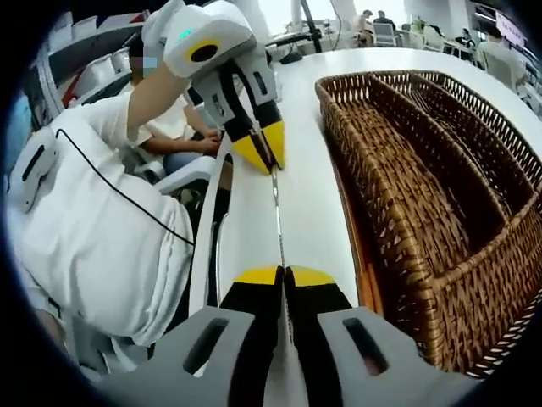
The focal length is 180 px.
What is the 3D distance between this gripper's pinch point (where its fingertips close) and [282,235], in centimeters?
2.6

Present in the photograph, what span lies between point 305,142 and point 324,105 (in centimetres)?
5.1

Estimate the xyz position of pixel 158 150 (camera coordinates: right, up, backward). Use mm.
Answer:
(-580, 193, -705)

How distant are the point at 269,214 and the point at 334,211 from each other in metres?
0.056

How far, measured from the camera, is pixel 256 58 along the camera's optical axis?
134 millimetres

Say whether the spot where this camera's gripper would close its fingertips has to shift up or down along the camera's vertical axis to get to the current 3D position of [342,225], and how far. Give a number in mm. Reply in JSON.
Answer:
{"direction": "up", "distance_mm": 29}

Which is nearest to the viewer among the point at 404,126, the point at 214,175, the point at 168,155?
the point at 404,126

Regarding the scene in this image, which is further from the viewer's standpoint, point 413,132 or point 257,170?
point 257,170

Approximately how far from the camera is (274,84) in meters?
0.146

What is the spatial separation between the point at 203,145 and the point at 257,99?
0.686 meters

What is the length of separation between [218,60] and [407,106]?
7.54 inches

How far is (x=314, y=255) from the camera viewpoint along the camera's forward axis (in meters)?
0.125

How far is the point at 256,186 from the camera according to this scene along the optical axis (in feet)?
0.612

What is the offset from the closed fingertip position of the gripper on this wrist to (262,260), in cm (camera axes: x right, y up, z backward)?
(-2.5, 0.1, -0.5)

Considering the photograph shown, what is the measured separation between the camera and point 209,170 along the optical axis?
41.8 cm

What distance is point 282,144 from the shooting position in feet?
0.567

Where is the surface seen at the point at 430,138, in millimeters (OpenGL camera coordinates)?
(136, 47, -115)

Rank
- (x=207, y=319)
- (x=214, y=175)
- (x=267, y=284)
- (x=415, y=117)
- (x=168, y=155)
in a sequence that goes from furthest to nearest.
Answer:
(x=168, y=155) → (x=214, y=175) → (x=415, y=117) → (x=267, y=284) → (x=207, y=319)

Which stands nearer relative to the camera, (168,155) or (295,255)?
(295,255)

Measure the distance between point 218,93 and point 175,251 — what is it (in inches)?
9.23

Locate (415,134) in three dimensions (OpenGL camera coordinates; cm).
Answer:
(13.7, 5.7, -13.8)

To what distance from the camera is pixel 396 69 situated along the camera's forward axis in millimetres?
310

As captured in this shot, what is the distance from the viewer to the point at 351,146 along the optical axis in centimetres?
12.6

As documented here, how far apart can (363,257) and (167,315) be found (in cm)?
28.5

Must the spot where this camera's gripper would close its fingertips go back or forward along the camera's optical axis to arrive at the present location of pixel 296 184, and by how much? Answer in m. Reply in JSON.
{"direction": "forward", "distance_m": 0.045}

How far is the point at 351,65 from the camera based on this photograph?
0.377 meters

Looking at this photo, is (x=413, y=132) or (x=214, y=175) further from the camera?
(x=214, y=175)
